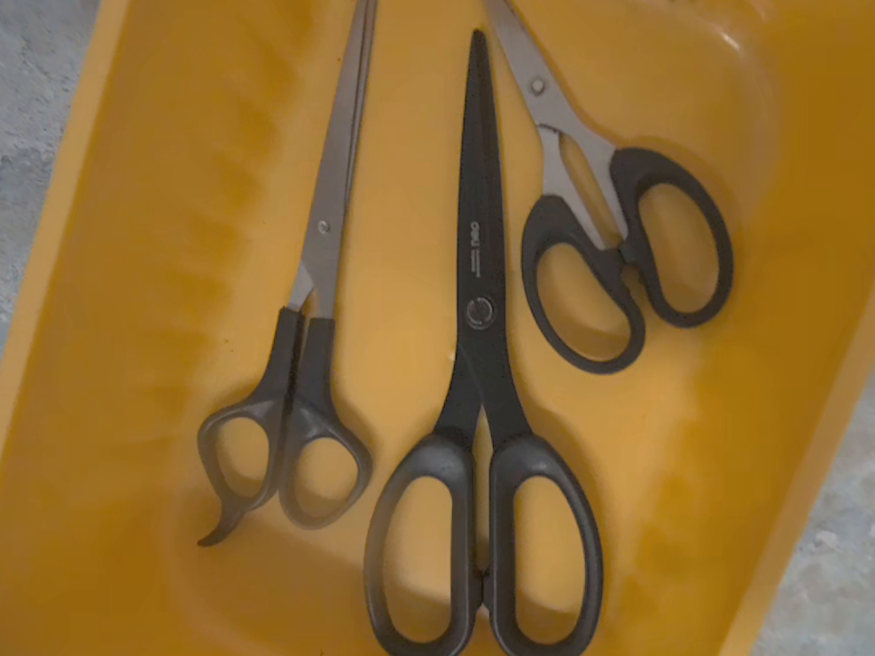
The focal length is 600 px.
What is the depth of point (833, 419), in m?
0.12
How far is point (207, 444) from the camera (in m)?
0.19
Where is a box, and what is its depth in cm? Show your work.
Location: (86, 280)
Opposite edges: (39, 229), (848, 423)
Apparent size = √((848 − 39)² + (423 − 229)²) = 832 px
Actual size ≈ 17.2 cm
Distance from the camera = focal length × actual size ÷ apparent size = 600 × 17.2 ÷ 832 = 12.4 cm
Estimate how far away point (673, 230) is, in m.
0.18
